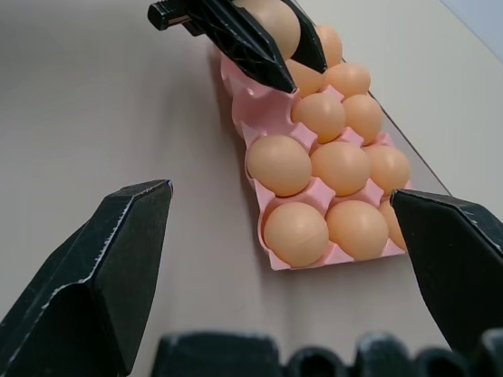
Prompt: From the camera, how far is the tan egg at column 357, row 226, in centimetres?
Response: 22.7 centimetres

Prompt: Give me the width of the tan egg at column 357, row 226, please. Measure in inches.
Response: 1.6 inches

